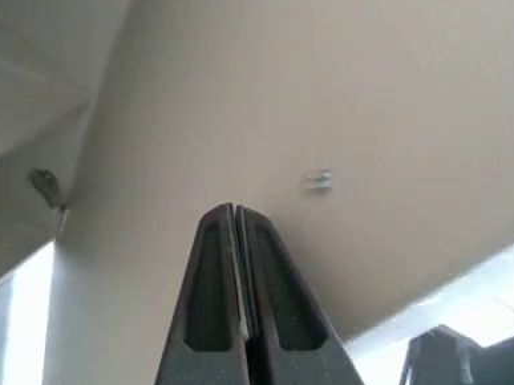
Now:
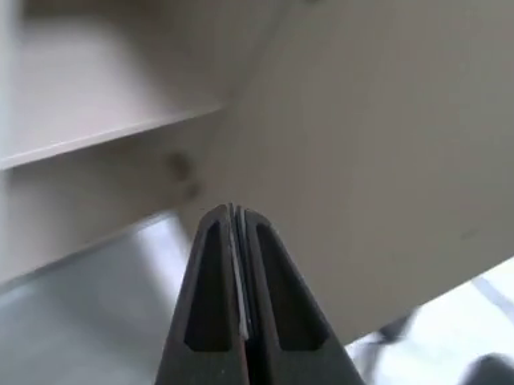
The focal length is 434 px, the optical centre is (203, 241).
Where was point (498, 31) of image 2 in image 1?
out of view
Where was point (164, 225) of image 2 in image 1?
[49, 258]
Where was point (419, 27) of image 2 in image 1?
out of view
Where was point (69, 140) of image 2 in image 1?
out of view
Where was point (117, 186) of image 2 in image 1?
out of view
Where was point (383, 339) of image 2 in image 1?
hidden
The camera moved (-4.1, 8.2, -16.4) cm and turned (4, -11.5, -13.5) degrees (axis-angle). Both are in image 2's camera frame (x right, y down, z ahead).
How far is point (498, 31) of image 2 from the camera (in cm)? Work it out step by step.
Match in image 1: out of view, so can't triangulate
Estimated depth ~ 45.1 cm
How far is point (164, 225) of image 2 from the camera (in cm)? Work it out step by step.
Match in image 1: (49, 258)
Lens distortion: small
With the camera's turn undone = (49, 258) rotated by (-4, 11.5, 13.5) degrees = (138, 262)
Parallax in y = 262 - 225 = 37 px
Pixels from centre = 262 - 241 = 21 px
Depth = (focal length * move down - pixels from centre * move ahead) / parallax = (434 * 8.2 - 21 * (-16.4)) / 37 = (3558.8 - (-344.4)) / 37 = 3903.2 / 37 = 105.5 cm
